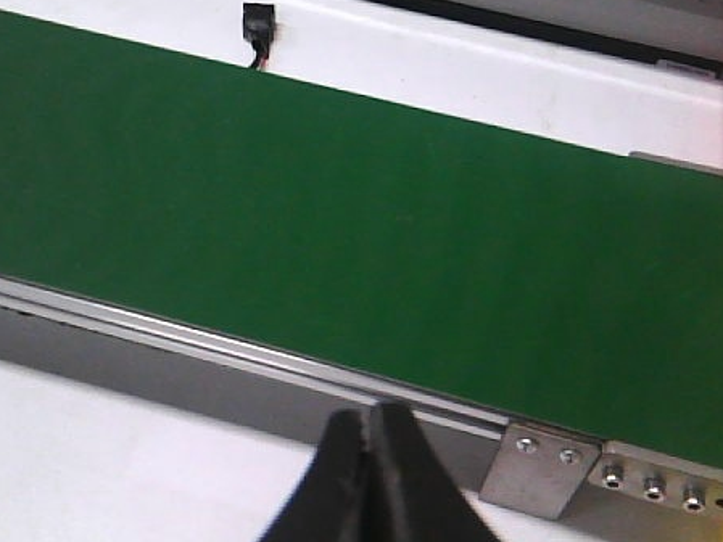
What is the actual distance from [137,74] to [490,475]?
24.6cm

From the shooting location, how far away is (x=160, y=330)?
303 mm

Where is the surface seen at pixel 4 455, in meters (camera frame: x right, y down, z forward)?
(-0.150, 0.077, 0.338)

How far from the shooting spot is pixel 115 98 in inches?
14.61

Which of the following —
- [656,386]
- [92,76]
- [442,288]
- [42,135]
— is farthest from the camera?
[92,76]

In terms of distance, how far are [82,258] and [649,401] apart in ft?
0.731

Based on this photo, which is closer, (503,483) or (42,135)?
(503,483)

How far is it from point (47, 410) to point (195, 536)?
3.49 inches

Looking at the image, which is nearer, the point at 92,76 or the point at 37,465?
the point at 37,465

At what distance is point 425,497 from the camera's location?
8.8cm

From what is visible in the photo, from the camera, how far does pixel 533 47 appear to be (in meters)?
0.527

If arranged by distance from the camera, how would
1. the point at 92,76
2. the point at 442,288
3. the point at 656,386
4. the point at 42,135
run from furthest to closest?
the point at 92,76, the point at 42,135, the point at 442,288, the point at 656,386

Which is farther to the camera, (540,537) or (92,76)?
(92,76)

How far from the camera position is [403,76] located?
50.2cm

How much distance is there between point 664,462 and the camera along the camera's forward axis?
27.7cm

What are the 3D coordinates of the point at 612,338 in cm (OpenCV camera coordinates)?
(9.7, 2.6, 30.8)

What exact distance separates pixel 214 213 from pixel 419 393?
11.6 centimetres

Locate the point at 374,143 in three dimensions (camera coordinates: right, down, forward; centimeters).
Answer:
(0.6, -5.9, 36.4)

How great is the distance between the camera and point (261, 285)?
1.025 ft

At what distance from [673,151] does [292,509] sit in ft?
1.462

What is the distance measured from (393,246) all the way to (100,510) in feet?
0.525

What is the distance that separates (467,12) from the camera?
54.3 cm

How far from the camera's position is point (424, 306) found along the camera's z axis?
31.2cm
